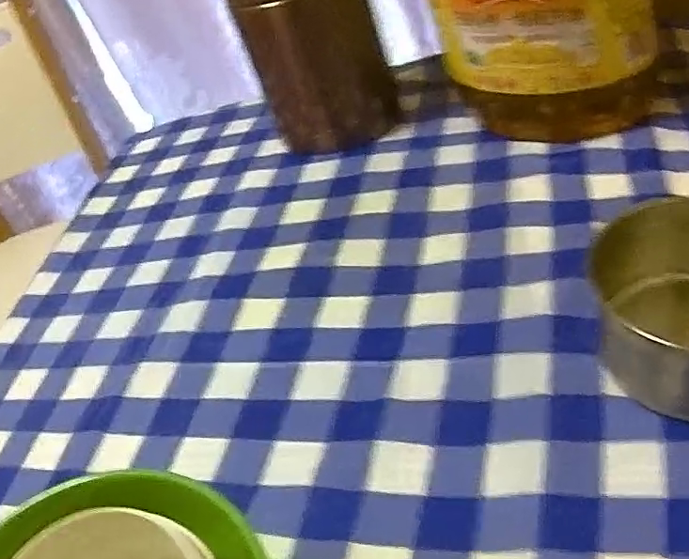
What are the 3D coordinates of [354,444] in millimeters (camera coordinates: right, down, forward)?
(6, 80, 337)

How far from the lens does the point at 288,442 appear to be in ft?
1.145

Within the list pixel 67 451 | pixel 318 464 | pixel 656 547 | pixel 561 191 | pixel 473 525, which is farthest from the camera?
pixel 561 191

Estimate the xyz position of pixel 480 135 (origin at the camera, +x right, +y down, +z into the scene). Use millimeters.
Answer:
(108, -115, 540)

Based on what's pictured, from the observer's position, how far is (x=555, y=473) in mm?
292

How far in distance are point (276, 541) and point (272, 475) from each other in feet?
0.129

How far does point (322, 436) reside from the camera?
347mm

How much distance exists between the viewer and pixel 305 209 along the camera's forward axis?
0.521 m

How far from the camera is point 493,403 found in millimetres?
334

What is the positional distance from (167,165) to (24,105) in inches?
34.87

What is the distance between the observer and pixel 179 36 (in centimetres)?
154.4

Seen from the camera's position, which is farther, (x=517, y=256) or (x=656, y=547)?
(x=517, y=256)

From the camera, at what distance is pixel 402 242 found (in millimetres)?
458

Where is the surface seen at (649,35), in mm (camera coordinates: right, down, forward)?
(224, -187, 459)

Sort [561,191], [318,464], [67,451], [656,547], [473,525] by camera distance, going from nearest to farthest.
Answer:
1. [656,547]
2. [473,525]
3. [318,464]
4. [67,451]
5. [561,191]

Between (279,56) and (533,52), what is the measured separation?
202 mm

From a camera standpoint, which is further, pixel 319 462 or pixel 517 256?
pixel 517 256

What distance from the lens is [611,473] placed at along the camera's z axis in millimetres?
283

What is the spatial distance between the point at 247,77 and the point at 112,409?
1315 mm

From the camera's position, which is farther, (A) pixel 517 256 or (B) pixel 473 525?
(A) pixel 517 256

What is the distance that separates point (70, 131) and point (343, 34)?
100.8 cm

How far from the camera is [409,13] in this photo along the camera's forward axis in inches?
57.47

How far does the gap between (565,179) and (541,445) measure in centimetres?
22.0
